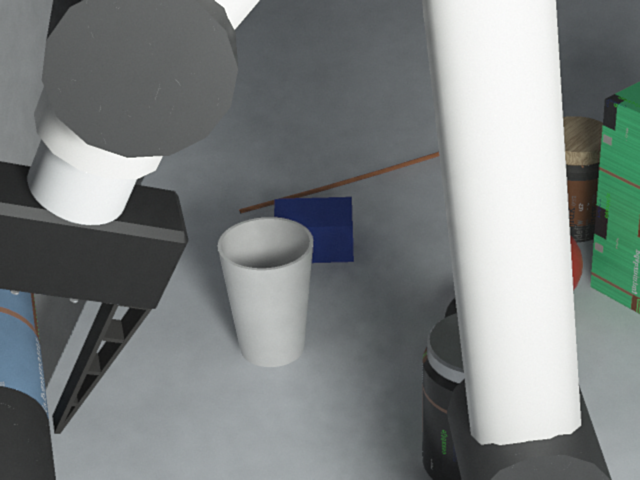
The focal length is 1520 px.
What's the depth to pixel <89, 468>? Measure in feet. Roughly 4ft.
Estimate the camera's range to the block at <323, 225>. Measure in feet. Roughly 5ft.
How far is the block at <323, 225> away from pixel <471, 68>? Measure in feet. Roughly 2ft.
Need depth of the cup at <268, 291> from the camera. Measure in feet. Roughly 4ft.
